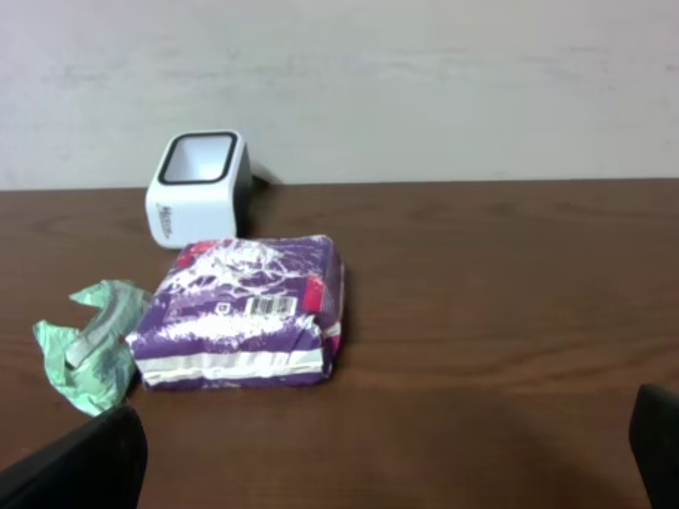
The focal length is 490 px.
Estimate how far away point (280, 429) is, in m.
0.299
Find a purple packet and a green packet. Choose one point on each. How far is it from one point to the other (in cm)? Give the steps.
Purple packet: pixel (238, 326), depth ≈ 30.1 cm
Green packet: pixel (90, 363), depth ≈ 30.2 cm
Difference in the image plane ≈ 9.8 cm
Depth difference = 30.2 − 30.1 = 0.1 cm
Total distance = √(difference in the image plane² + depth difference²) = √(9.8² + 0.1²) = 9.8 cm
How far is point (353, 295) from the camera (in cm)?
41.6
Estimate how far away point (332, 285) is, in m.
0.351
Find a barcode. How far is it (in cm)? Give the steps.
Position in the image: (262, 304)
Opposite edges: (247, 305), (295, 305)
Span in pixels = 295 − 247 = 48 px
Real span ≈ 3.1 cm
Depth = focal length × real span ÷ span in pixels = 490 × 3.1 ÷ 48 = 31.6 cm
